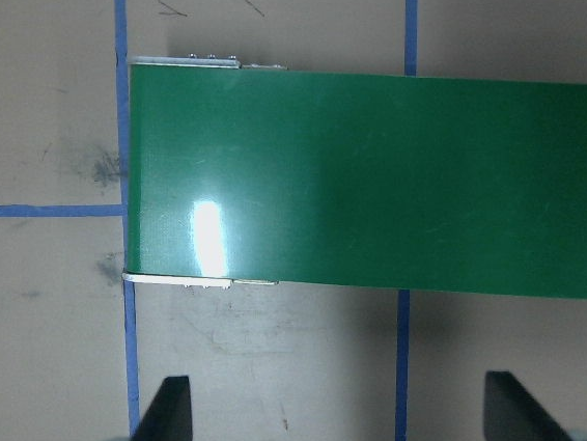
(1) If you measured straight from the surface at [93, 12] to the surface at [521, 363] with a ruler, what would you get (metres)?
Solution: Looks like 0.476 m.
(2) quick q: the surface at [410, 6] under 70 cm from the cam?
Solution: Yes
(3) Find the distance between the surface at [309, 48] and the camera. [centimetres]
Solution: That's 39.8 cm.
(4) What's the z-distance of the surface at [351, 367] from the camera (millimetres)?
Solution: 428 mm, roughly.
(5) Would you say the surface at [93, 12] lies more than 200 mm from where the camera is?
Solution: Yes
